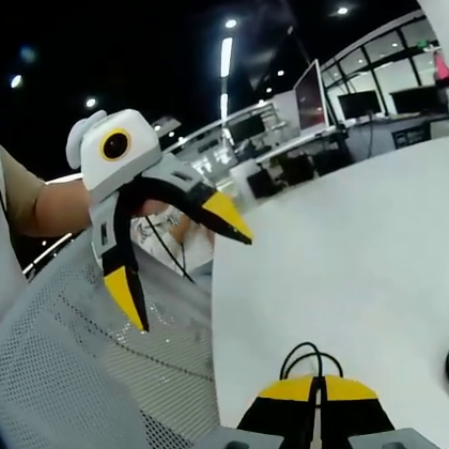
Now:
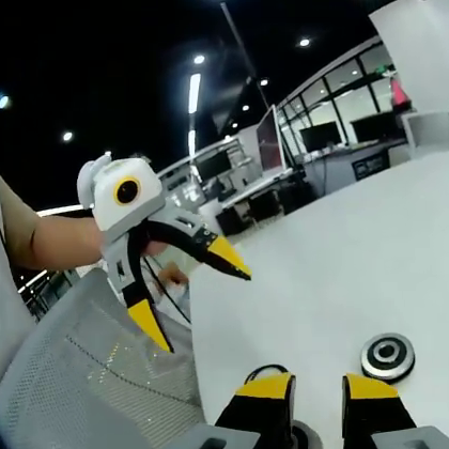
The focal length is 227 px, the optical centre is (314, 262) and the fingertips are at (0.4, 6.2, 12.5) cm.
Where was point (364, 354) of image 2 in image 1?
out of view
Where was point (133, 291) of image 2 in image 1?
[113, 256]
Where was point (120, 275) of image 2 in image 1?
[103, 238]
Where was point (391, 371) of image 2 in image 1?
out of view
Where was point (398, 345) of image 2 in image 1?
out of view
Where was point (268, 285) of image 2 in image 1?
[295, 253]
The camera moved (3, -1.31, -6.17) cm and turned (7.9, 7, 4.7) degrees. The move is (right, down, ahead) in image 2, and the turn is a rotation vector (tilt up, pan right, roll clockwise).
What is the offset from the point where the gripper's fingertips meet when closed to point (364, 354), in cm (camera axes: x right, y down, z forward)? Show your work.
Same point in image 1: out of view, so can't triangulate
Estimated depth: about 16.2 cm
Right of the camera: about 3.8 cm
Down from the camera: about 7.0 cm
Offset = (right, down, depth) - fingertips = (3.8, 7.0, 16.2) - (0.4, 6.2, 12.5) = (3.4, 0.8, 3.7) cm
Between the fingers? no
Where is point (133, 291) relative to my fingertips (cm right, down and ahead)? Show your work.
Same point in image 1: (113, 256)
Lens distortion: too large to triangulate
Estimated depth: about 14.3 cm
Right of the camera: about -15.0 cm
Down from the camera: about 2.4 cm
Offset = (right, down, depth) - fingertips = (-15.0, 2.4, 14.3) - (0.4, 6.2, 12.5) = (-15.4, -3.8, 1.8) cm
Between the fingers? no
